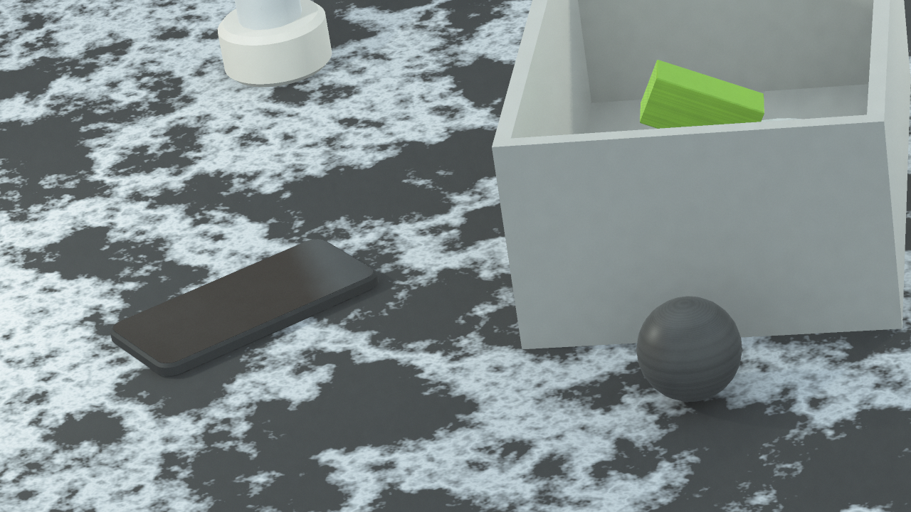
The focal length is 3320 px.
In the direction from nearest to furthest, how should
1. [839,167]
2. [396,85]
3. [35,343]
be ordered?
[839,167] < [35,343] < [396,85]

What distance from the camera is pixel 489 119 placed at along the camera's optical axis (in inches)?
79.33

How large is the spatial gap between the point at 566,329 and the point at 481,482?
135 mm

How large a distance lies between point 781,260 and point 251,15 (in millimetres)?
507

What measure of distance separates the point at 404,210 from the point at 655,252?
244 millimetres

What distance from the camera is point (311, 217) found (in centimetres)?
193.2

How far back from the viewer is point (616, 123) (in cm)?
197.9

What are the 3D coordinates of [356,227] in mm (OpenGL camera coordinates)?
(-57, 17, -1912)

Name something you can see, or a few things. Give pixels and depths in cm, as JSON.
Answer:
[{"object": "block", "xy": [696, 99], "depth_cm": 174.2}]

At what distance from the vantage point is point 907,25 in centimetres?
205.1

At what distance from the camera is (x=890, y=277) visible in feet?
5.607

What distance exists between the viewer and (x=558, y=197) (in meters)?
1.712

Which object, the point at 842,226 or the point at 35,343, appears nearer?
the point at 842,226

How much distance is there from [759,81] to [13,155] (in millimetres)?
465

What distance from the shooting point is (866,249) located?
1.703 m

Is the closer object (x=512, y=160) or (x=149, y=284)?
(x=512, y=160)

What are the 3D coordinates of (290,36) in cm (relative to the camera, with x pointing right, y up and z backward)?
(-10.3, 13.8, -208.7)

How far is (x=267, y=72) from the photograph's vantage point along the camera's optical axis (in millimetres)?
2094
